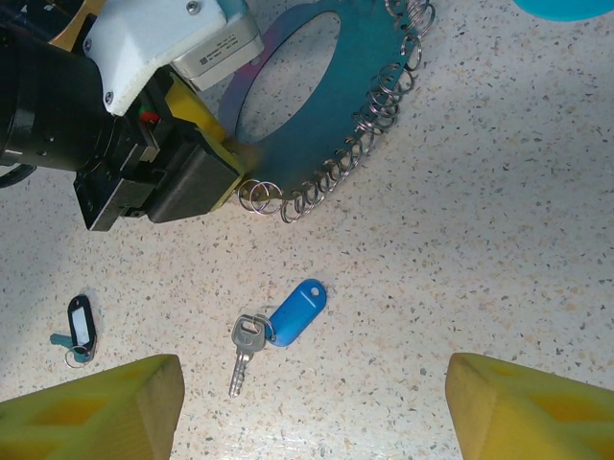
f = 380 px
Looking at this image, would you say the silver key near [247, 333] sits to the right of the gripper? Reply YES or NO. NO
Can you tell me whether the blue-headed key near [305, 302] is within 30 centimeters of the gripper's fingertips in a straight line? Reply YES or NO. YES
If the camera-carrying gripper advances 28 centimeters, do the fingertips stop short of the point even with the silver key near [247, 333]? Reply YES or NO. NO
